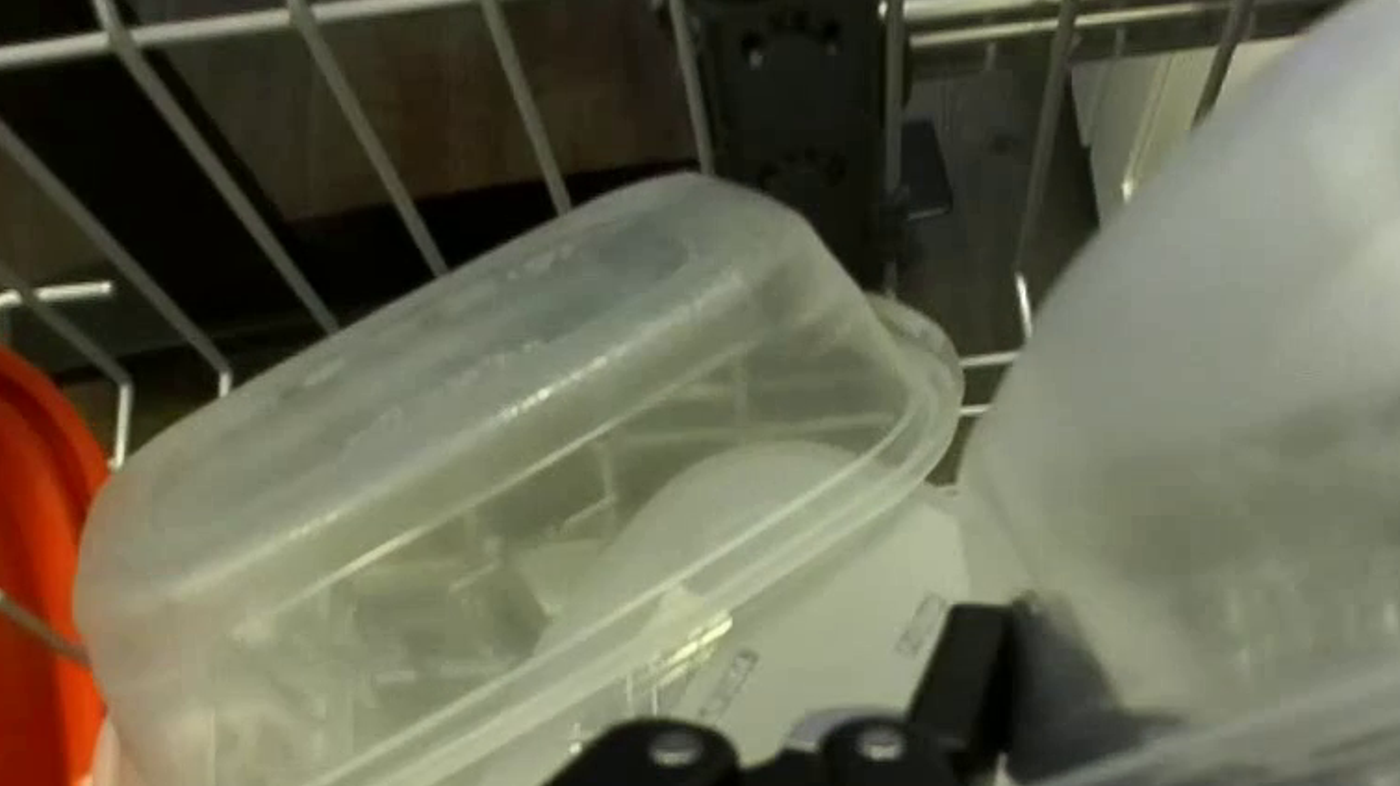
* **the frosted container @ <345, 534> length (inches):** 7.0
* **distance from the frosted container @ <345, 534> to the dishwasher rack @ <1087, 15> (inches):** 8.6
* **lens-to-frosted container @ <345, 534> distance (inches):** 10.2
